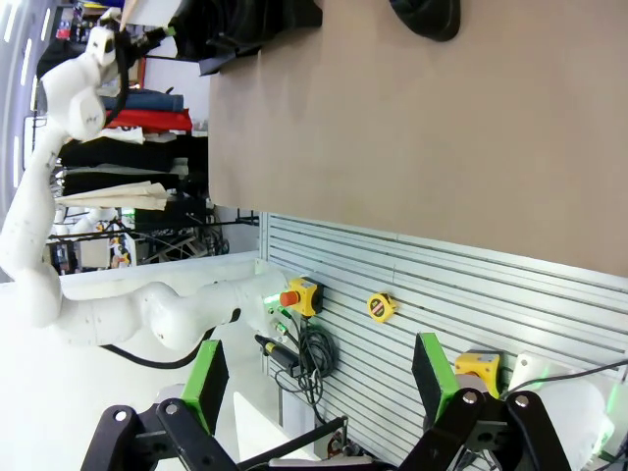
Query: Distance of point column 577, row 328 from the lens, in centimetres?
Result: It's 43.5 centimetres away.
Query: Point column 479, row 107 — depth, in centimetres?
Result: Maybe 40.4 centimetres.
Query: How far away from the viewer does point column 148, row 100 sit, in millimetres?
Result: Roughly 1612 millimetres from the viewpoint.
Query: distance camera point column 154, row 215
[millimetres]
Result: About 2727 millimetres.
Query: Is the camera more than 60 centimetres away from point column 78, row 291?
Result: yes
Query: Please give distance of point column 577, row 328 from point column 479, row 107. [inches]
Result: Just about 14.3 inches.
